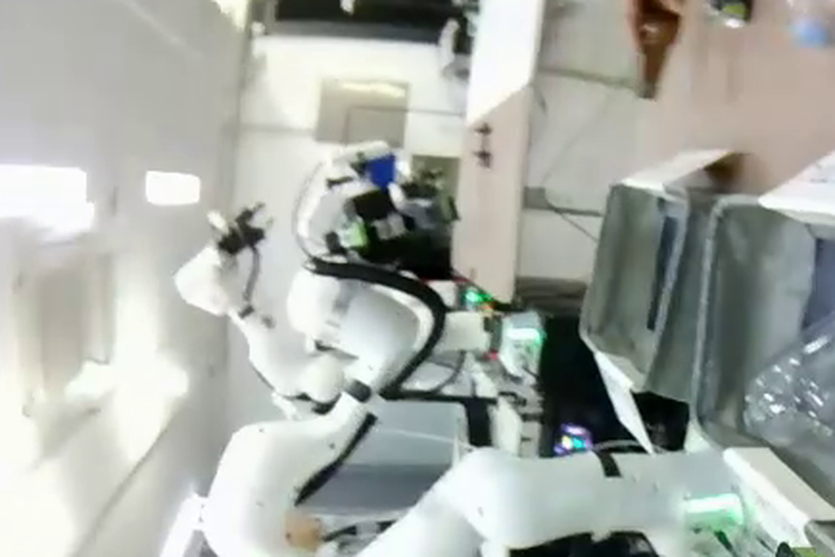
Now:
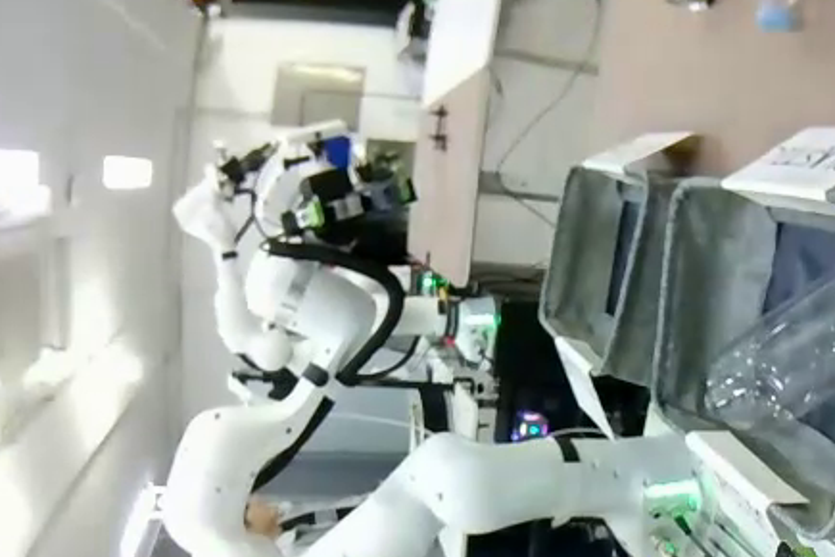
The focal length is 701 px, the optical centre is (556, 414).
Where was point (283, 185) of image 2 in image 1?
[326, 205]
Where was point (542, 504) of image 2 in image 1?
[582, 518]
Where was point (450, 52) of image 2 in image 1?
[492, 70]
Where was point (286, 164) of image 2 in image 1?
[330, 184]
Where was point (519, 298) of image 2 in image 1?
[563, 313]
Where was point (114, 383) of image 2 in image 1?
[158, 396]
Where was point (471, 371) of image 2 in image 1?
[515, 386]
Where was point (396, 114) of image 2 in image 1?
[441, 130]
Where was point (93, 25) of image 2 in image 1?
[135, 42]
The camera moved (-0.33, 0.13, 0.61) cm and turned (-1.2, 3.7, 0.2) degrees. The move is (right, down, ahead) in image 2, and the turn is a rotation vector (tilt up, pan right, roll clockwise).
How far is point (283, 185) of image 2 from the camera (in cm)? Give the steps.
Same point in image 1: (326, 205)
Lens distortion: too large to triangulate
Depth ≈ 75.2 cm
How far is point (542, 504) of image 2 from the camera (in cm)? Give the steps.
Same point in image 1: (582, 518)
Lens distortion: small
With the camera's turn undone = (582, 518) rotated by (1.2, -3.7, -0.2) degrees = (537, 503)
Shift in x = 537 − 542 = -5 px, too small to triangulate
Depth ≈ 93.3 cm
